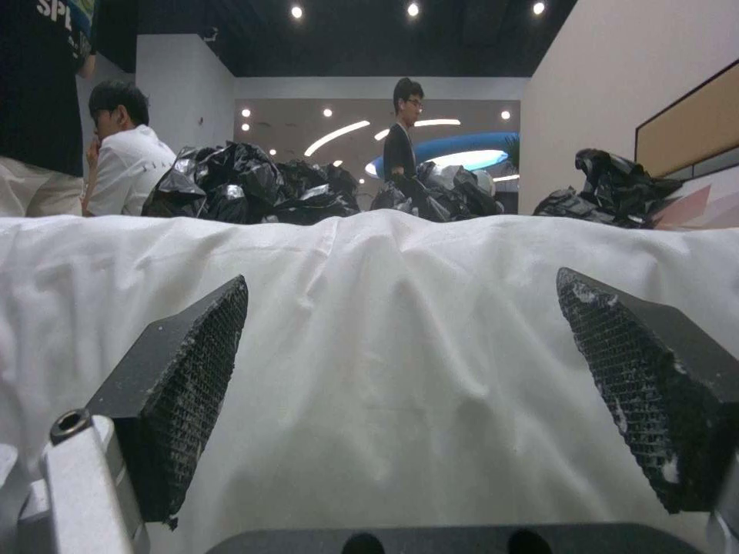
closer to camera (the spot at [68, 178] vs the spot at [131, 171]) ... The spot at [68, 178].
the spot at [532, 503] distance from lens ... 14cm.
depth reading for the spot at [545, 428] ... 15cm.
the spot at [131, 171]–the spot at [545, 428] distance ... 150cm.
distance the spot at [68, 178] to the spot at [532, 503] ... 129cm.
